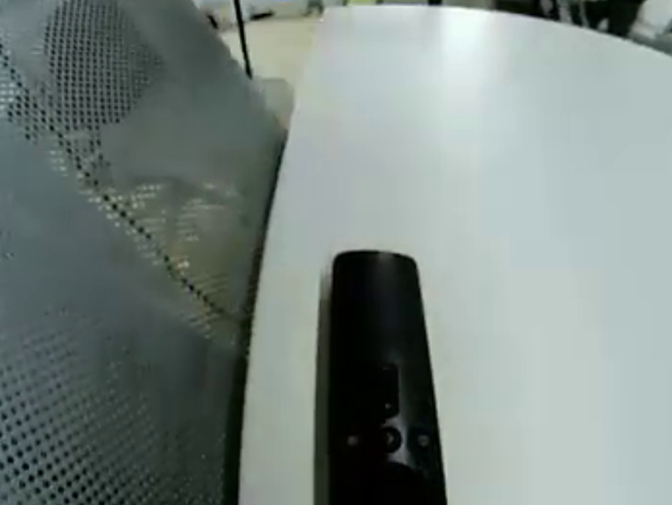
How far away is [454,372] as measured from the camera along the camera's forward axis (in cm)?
15.0

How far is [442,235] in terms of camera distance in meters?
0.205

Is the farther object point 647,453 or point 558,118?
point 558,118

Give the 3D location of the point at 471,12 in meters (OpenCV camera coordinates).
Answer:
(0.217, -0.441, 0.612)

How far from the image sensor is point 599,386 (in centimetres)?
13.7

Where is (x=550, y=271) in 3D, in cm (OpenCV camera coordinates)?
(10.5, 0.6, 18.3)

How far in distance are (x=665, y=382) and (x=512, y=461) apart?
8.8cm

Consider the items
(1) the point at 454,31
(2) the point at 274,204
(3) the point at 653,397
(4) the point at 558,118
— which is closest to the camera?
(3) the point at 653,397

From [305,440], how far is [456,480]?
5.6 centimetres

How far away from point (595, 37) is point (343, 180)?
0.666 meters

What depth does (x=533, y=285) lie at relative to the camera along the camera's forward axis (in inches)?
6.98

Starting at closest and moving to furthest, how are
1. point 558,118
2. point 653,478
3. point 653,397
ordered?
point 653,478
point 653,397
point 558,118

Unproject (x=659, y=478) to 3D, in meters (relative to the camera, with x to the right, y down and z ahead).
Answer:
(0.126, 0.083, 0.104)

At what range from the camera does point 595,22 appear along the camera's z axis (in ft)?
5.343

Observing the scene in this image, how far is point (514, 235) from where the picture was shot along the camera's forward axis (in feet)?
0.663

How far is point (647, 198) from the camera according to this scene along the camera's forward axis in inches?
8.85

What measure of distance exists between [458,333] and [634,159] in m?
0.238

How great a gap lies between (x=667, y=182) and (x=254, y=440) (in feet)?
1.081

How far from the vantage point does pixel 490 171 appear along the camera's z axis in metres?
0.244

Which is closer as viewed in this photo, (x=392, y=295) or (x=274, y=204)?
(x=392, y=295)

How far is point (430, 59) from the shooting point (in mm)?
405

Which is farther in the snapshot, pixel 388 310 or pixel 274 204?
pixel 274 204

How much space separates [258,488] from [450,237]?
0.148m
